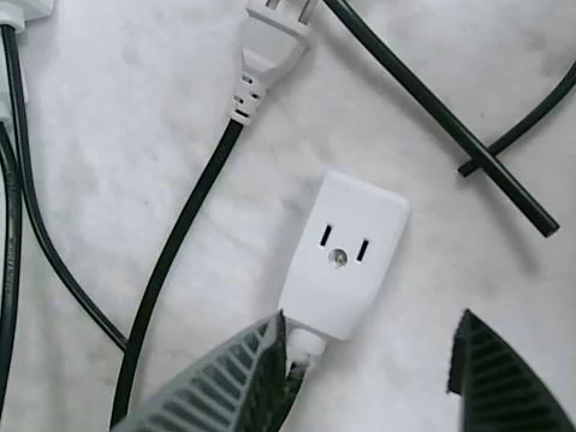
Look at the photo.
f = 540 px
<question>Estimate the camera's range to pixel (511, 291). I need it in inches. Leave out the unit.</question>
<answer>7</answer>
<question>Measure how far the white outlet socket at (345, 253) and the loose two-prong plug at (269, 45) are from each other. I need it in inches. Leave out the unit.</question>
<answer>3</answer>
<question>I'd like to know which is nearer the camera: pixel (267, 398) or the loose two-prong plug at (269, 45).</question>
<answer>pixel (267, 398)</answer>
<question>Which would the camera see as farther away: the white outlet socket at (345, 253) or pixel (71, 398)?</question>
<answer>pixel (71, 398)</answer>
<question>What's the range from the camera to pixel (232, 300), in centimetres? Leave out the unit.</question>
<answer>19</answer>
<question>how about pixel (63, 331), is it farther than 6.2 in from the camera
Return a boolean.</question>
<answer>true</answer>
